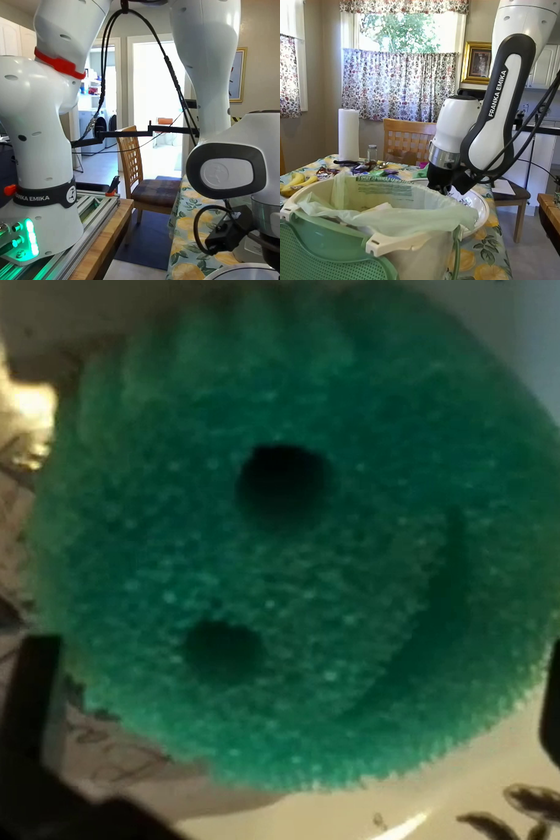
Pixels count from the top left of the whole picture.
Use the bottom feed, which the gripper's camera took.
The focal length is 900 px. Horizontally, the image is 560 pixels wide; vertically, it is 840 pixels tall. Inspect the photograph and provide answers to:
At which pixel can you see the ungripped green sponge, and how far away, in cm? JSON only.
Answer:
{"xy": [321, 548], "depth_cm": 15.1}

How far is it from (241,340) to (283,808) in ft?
0.445

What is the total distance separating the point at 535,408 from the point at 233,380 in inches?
2.00

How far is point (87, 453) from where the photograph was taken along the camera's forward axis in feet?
0.482

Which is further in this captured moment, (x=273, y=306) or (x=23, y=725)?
(x=273, y=306)

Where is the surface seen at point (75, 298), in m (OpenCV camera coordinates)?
(-0.038, -0.049, 0.165)

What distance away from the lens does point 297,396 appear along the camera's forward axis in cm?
14.1

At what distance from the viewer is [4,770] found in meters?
0.108

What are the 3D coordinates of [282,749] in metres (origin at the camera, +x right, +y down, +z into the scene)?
(0.000, 0.034, 0.164)

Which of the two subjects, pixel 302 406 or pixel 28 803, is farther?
pixel 302 406

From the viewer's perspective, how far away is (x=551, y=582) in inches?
6.35

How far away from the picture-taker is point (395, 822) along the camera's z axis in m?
0.237

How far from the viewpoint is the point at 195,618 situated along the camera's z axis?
154mm

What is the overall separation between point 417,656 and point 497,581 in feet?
0.060

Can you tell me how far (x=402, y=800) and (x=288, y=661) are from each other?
9.2 cm

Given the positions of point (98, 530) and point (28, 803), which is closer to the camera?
point (28, 803)

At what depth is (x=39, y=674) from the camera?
136mm

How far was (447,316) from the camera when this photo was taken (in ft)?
0.545
